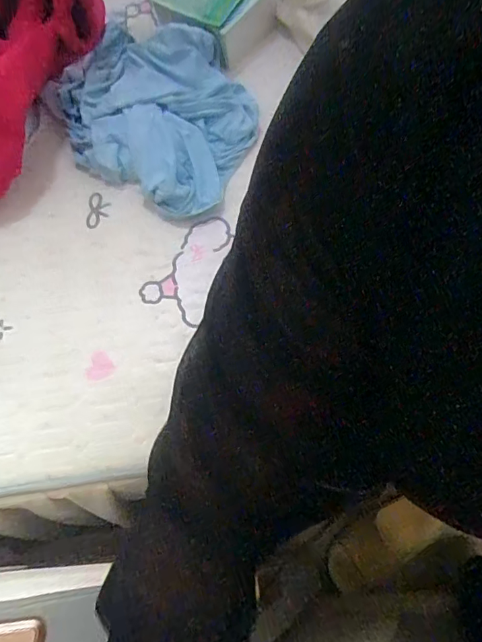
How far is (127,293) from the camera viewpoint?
0.647 m

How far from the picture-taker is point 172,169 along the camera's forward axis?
66.1 centimetres

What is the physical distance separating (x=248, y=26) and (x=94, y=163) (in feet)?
1.056

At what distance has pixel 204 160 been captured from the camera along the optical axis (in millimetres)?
680

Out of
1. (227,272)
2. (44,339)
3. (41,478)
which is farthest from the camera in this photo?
(44,339)

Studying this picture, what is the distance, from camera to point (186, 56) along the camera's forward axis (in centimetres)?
67.4

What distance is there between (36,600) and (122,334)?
1.108 ft

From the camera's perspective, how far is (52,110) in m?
0.697

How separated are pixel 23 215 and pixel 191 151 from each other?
10.66 inches

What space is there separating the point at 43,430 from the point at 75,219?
30.6 cm

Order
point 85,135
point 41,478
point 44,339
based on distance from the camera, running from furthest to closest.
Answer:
point 85,135, point 44,339, point 41,478

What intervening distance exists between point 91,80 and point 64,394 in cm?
47.9

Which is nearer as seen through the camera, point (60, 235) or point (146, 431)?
point (146, 431)

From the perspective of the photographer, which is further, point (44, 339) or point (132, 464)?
point (44, 339)

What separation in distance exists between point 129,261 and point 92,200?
0.119 metres

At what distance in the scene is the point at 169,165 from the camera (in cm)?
66.0

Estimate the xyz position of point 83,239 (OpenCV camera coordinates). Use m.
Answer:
(-0.230, -0.119, 0.673)

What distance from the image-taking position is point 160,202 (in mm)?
652

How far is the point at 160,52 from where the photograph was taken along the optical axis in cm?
64.3

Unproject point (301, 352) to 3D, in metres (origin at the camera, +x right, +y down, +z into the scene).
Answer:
(0.052, 0.027, 0.394)

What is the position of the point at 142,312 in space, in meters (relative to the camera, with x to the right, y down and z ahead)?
(-0.137, -0.012, 0.638)

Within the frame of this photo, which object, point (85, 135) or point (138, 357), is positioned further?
point (85, 135)

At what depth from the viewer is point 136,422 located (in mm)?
582
